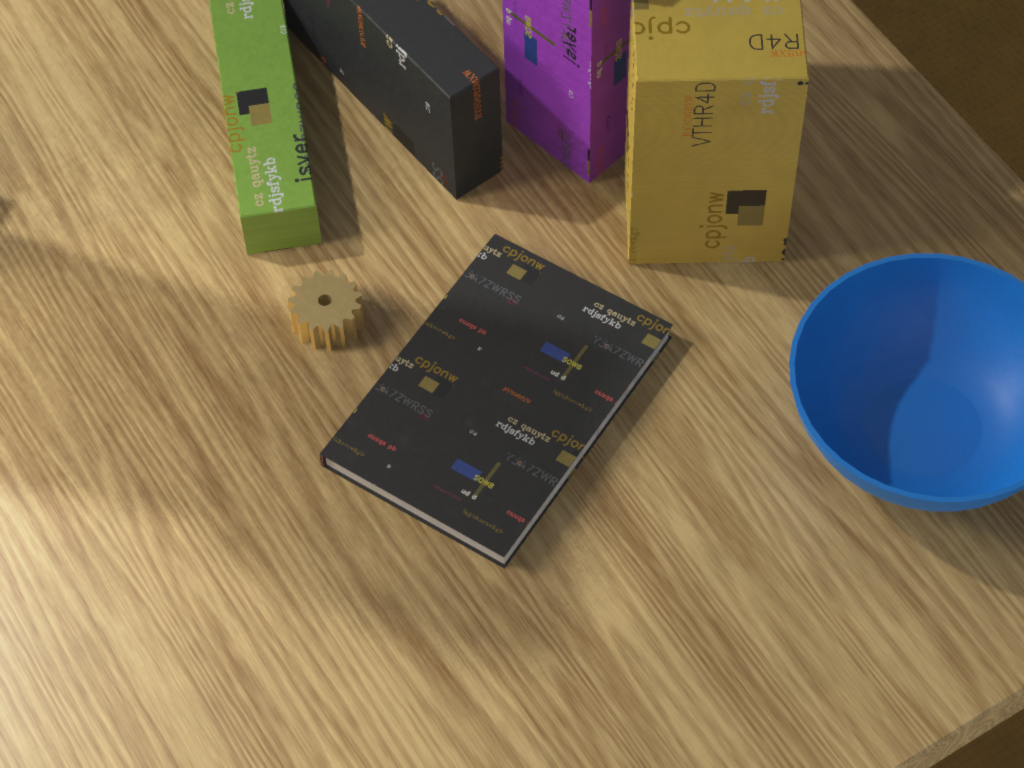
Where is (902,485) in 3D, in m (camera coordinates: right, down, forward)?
(0.213, 0.055, 1.259)

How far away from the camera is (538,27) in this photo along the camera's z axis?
130.6cm

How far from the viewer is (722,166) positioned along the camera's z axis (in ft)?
4.172

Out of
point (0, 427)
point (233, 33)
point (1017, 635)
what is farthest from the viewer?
point (233, 33)

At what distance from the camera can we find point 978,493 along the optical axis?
1243 millimetres

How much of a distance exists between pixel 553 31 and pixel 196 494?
12.82 inches

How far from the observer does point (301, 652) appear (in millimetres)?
1219

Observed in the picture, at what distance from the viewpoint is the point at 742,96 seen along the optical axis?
1.221 metres

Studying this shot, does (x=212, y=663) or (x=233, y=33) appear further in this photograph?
(x=233, y=33)

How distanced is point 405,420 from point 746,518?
0.639ft

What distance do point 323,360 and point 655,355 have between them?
0.620ft

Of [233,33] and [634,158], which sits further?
[233,33]

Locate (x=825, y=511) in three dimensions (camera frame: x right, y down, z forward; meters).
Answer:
(0.171, 0.069, 1.258)

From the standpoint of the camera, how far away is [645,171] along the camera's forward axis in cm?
127.5

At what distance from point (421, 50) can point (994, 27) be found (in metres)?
1.475

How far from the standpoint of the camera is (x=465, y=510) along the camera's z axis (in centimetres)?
124.7

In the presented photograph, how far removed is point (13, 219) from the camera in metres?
1.376

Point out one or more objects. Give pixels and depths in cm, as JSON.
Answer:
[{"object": "box", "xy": [264, 125], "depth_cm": 136.2}, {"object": "gear", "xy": [326, 310], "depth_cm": 131.1}]
